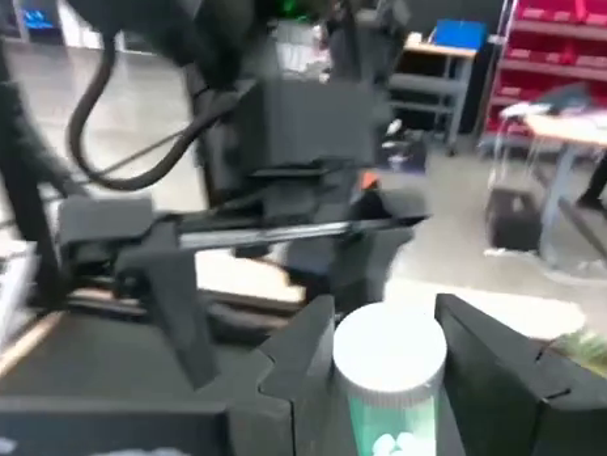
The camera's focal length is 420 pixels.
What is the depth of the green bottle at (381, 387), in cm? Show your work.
Real span ≈ 2.1 cm
Opposite edges: (344, 387), (440, 387)
Apparent span = 440 - 344 = 96 px
Depth = focal length × real span / apparent span = 420 × 2.1 / 96 = 9.2 cm
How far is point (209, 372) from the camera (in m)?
0.205
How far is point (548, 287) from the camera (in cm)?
228.8
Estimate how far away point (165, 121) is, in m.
4.102
